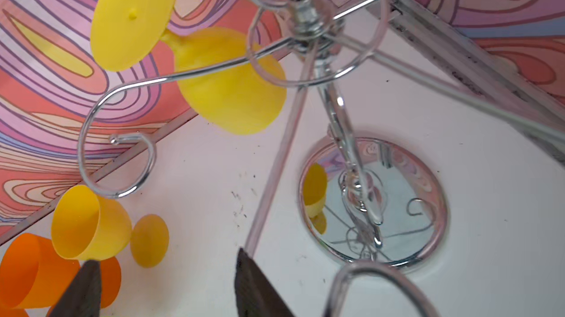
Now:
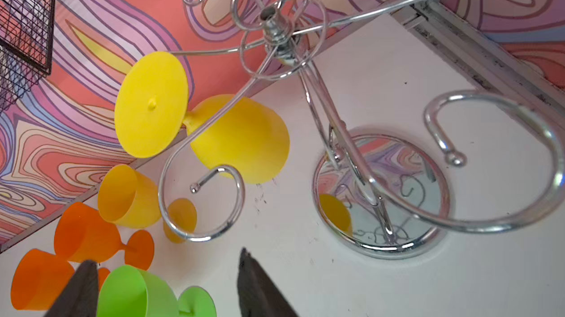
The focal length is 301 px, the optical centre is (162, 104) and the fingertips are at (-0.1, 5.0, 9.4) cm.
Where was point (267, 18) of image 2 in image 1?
out of view
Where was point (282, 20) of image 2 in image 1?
[319, 2]
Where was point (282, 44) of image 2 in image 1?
[314, 38]
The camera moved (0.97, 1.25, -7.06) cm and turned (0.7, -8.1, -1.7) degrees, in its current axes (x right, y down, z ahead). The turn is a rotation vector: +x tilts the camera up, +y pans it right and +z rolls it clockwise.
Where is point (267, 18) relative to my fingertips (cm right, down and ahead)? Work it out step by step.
Same point in image 1: out of view, so can't triangulate
Estimated depth ~ 18.1 cm
Right of the camera ~ 6.3 cm
Down from the camera ~ -4.9 cm
Offset = (right, down, depth) - fingertips = (6.3, -4.9, 18.1) - (-0.1, 5.0, 9.4) = (6.4, -9.9, 8.7) cm
Is that point where the fingertips would close? no
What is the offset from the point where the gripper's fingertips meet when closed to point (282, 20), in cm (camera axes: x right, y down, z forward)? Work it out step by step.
Same point in image 1: (319, 2)
Lens distortion: small
Corrected for the turn = (319, 2) rotated by (-0.7, 8.1, 1.7) degrees = (380, 3)
Disparity in x = 380 - 282 = 98 px
Pixels from centre = 380 - 162 = 218 px
Depth = (focal length * move right - pixels from centre * move ahead) / disparity = (301 * 0.97 - 218 * (-7.06)) / 98 = (291.97 - (-1539.08)) / 98 = 1831.05 / 98 = 18.7 cm
Right of the camera ~ 7.5 cm
Down from the camera ~ -4.9 cm
Offset = (right, down, depth) - fingertips = (7.5, -4.9, 18.7) - (-0.1, 5.0, 9.4) = (7.6, -9.9, 9.3) cm
Is that point where the fingertips would close? no
